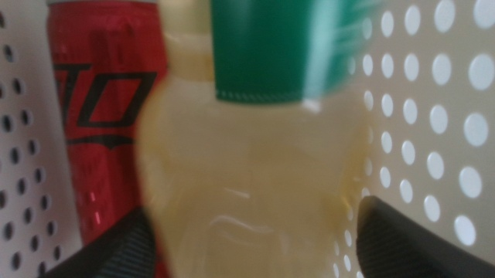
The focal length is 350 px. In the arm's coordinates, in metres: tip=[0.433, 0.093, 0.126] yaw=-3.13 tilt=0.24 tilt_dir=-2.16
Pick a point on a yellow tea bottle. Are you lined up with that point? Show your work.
Yellow tea bottle: at (247, 154)
Where the gripper would land: (241, 183)
Offset right in the picture ≈ 0.004 m
Offset up in the picture ≈ 0.013 m
Picture right, in the arm's axes = (cos(yaw), sin(yaw)) = (cos(-3.13), sin(-3.13)) = (-1.000, -0.012)
Picture up, in the arm's axes = (-sin(yaw), cos(yaw)) = (0.012, -1.000)
Move = offset right × picture right + offset up × picture up = 0.004 × (-1.000, -0.012) + 0.013 × (0.012, -1.000) = (-0.004, -0.013) m
Goal = tip + move = (0.433, 0.093) + (-0.004, -0.013) = (0.429, 0.080) m
Distance to move = √((-0.004)² + (-0.013)²) = 0.014 m
Lined up (within 0.02 m)? 0.014 < 0.02, so yes
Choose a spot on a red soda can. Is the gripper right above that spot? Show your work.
Red soda can: at (92, 100)
Where the gripper would land: (241, 183)
Offset right in the picture ≈ -0.060 m
Offset up in the picture ≈ 0.044 m
Picture right, in the arm's axes = (cos(yaw), sin(yaw)) = (cos(-3.13), sin(-3.13)) = (-1.000, -0.012)
Picture up, in the arm's axes = (-sin(yaw), cos(yaw)) = (0.012, -1.000)
Move = offset right × picture right + offset up × picture up = -0.060 × (-1.000, -0.012) + 0.044 × (0.012, -1.000) = (0.061, -0.043) m
Goal = tip + move = (0.433, 0.093) + (0.061, -0.043) = (0.494, 0.050) m
Distance to move = √(0.061² + (-0.043)²) = 0.075 m
Lined up (within 0.02 m)? 0.075 ≥ 0.02, so no
